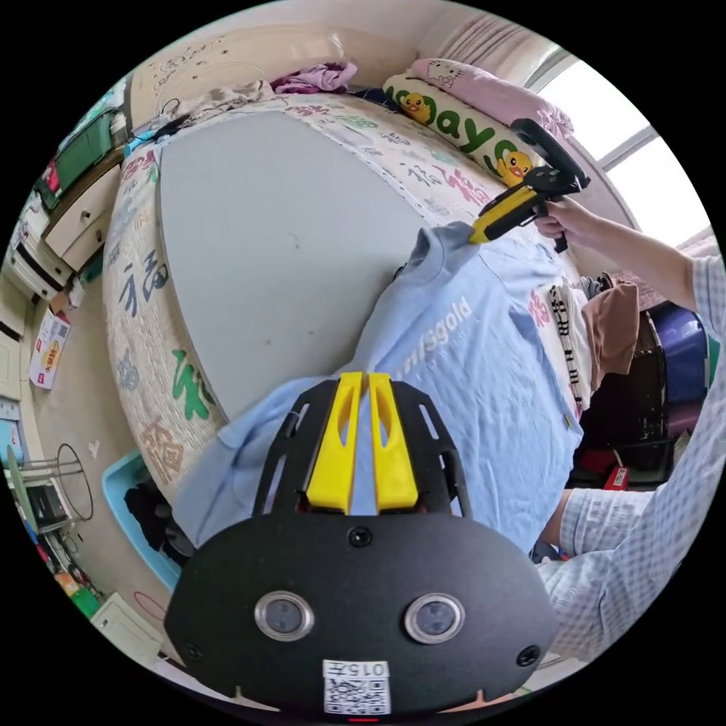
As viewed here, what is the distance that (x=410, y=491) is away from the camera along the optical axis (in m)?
0.06

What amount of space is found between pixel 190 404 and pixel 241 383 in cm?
9.1

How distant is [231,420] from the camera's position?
22.5cm

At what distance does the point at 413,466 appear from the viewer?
70 mm

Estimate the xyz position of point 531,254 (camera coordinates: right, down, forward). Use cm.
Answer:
(61.6, -43.0, 57.0)

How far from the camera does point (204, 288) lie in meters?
0.24

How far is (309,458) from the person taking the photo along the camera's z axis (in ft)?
0.24

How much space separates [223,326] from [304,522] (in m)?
0.28

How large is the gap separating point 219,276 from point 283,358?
0.548 ft

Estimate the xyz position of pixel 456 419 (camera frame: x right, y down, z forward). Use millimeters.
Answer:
(143, 76, 309)

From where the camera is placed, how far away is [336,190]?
349 millimetres

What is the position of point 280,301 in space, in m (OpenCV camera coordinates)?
(-0.117, -0.095, 0.270)

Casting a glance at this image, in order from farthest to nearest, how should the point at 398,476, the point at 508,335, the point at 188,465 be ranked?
the point at 508,335 > the point at 188,465 > the point at 398,476

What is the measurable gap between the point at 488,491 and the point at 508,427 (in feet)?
0.41

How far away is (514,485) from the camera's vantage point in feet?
1.06

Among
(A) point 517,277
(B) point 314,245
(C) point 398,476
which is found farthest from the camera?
(A) point 517,277

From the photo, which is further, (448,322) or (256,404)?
(448,322)

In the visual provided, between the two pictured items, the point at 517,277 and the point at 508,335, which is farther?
the point at 517,277

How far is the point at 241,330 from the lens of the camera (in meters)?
0.25

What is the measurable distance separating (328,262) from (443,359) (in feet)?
0.77

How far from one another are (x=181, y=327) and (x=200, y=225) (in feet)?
0.64

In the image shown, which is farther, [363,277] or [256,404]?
[363,277]

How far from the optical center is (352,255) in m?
0.32
